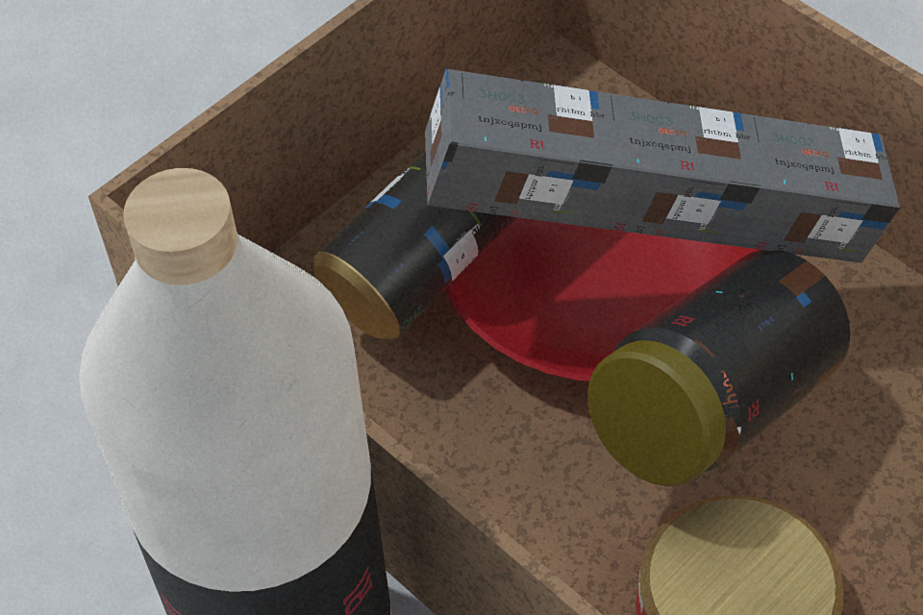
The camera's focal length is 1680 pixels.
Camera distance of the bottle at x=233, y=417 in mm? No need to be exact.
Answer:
About 504 mm.
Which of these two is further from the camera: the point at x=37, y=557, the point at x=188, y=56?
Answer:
The point at x=188, y=56.
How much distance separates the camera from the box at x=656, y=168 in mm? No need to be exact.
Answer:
About 696 mm.
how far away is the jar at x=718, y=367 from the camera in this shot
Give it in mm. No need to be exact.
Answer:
About 669 mm.
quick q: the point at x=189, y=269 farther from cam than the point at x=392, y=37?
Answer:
No.
